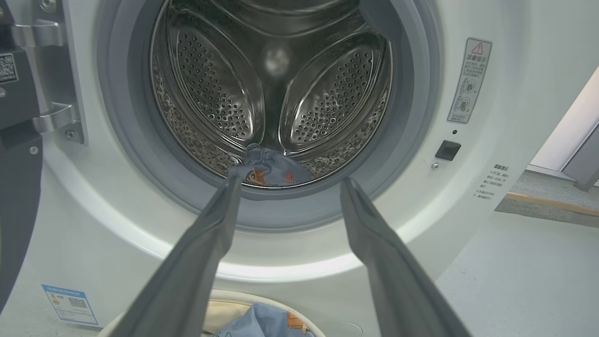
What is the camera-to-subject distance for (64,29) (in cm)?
19.0

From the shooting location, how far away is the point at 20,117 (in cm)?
19.0

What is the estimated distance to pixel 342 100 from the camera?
60.8 cm

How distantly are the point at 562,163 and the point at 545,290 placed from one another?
1099 millimetres

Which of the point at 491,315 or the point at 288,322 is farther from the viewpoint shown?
the point at 491,315

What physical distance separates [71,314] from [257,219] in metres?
0.387

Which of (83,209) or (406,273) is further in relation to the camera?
(83,209)

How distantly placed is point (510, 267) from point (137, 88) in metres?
1.207

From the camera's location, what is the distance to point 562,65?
22.3 centimetres

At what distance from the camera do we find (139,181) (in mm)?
292

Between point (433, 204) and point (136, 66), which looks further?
point (433, 204)

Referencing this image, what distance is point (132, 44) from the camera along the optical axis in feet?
0.695

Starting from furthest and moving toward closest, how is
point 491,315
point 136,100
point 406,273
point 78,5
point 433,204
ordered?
1. point 491,315
2. point 433,204
3. point 136,100
4. point 78,5
5. point 406,273

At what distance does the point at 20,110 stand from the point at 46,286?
0.343 metres

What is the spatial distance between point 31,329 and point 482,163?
770 mm

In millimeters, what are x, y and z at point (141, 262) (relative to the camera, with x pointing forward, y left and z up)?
(339, 213, -126)

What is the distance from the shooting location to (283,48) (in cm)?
54.4

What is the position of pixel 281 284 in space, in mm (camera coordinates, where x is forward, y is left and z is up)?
(380, 27, -171)

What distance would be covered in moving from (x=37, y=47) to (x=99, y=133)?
0.091 meters

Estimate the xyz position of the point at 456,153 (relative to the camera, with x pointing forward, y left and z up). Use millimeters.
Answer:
(290, -180, 17)

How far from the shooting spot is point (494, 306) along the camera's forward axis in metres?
0.736

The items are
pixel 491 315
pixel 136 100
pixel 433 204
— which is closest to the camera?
pixel 136 100

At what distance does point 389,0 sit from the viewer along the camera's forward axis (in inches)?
7.96
